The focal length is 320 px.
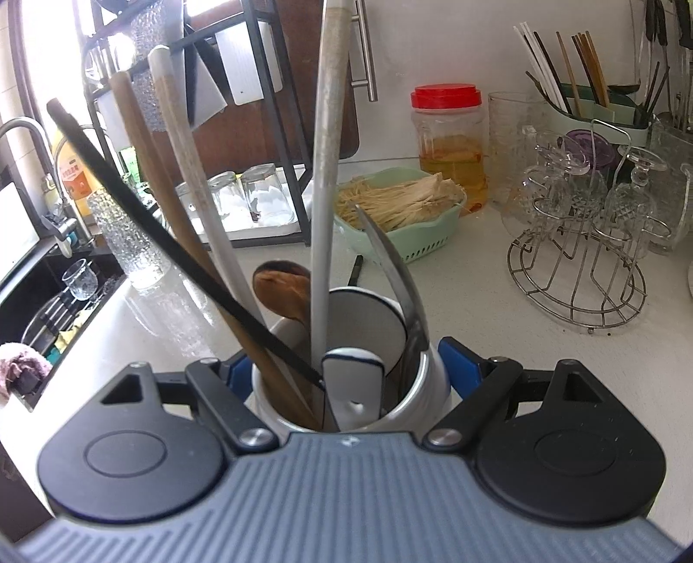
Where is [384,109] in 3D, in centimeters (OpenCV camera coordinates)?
(4.9, -23.1, 43.2)

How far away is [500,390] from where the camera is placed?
71mm

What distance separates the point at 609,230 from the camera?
0.891ft

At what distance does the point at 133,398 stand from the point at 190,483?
45 millimetres

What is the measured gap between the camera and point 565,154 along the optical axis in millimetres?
233

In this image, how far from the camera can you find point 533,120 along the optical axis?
1.066 feet

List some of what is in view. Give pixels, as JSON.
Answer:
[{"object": "cup stand wooden spoons", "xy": [281, 290]}, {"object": "grey handle", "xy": [329, 173]}, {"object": "sink", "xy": [43, 303]}, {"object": "white spoon", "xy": [352, 377]}, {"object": "white ceramic cup", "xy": [426, 381]}, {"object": "metal blade", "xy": [398, 282]}]

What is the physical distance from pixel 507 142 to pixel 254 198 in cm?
35.7

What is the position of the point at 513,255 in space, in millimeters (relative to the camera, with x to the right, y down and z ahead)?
(180, -11, 324)

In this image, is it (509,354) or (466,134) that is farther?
(466,134)

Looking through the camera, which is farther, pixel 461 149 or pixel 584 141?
pixel 461 149

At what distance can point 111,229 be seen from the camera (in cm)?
34.7

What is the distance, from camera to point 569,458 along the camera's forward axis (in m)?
0.041

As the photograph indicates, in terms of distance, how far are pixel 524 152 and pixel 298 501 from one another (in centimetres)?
41.7

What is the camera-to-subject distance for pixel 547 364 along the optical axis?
213 millimetres

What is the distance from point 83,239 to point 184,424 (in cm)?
85.5

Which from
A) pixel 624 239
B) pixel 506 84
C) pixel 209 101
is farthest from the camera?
pixel 506 84

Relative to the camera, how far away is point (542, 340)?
232mm
